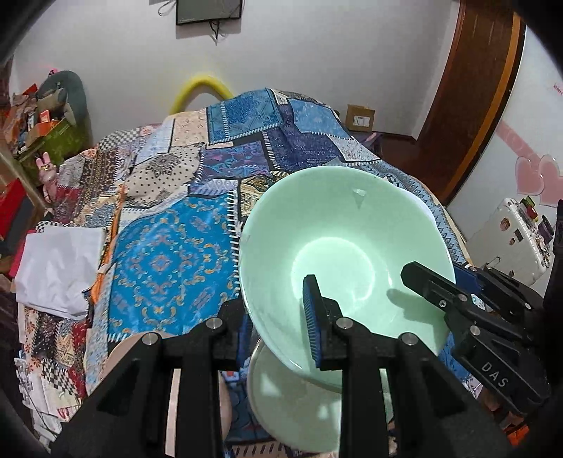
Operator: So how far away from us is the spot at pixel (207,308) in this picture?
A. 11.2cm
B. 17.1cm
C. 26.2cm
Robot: C
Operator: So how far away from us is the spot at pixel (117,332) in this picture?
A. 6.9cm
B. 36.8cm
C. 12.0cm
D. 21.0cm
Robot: D
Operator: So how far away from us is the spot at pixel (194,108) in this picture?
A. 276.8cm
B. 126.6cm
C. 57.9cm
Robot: B
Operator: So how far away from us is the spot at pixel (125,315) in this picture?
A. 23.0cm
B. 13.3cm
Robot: A
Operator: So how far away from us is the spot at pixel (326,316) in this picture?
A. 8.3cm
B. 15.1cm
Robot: A
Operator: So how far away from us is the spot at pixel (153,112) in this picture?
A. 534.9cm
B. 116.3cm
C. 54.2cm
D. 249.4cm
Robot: B
